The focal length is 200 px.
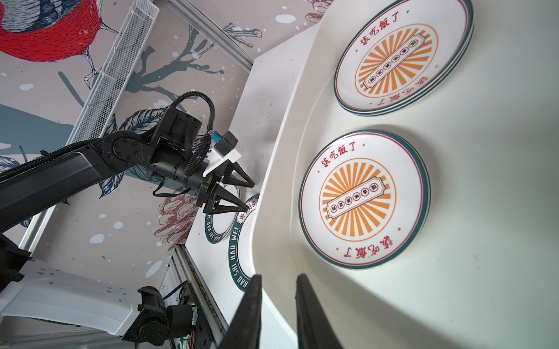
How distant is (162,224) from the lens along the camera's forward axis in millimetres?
711

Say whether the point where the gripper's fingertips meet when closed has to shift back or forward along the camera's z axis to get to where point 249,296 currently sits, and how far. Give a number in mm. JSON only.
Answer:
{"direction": "back", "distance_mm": 17}

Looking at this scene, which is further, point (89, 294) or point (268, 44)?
point (268, 44)

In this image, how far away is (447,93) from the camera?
0.788ft

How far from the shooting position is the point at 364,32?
0.341 metres

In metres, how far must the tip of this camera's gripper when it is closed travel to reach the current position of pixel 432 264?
0.196

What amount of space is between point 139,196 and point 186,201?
0.499 ft

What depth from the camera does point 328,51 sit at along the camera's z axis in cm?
35.2

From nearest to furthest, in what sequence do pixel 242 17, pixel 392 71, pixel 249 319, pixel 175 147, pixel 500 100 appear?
pixel 249 319 < pixel 500 100 < pixel 392 71 < pixel 175 147 < pixel 242 17

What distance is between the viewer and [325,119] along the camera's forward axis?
35.7 cm

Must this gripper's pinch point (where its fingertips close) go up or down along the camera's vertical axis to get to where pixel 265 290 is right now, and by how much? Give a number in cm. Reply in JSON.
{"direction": "down", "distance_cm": 8.7}

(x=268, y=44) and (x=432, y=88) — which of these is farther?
(x=268, y=44)

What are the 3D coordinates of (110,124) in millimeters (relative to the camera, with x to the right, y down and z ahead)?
(-504, -133, 590)

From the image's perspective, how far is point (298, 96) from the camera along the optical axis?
0.329 m

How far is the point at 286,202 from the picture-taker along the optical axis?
32.8 centimetres

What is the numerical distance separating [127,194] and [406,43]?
800 mm

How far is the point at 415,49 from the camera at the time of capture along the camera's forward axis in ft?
0.887

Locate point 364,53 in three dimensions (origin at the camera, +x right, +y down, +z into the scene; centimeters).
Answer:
(14.8, -19.1, 33.7)

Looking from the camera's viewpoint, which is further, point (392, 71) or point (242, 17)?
point (242, 17)

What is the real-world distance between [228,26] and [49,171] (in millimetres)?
627

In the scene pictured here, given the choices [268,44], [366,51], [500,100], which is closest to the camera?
[500,100]

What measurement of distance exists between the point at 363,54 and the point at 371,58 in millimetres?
19

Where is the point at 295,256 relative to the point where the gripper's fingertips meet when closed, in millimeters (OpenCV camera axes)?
(29, 78, 224)

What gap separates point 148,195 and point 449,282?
0.779 meters

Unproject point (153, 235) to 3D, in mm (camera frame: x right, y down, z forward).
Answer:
(-446, 213, 699)

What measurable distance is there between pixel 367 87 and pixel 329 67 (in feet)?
0.281

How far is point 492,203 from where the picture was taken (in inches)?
7.25
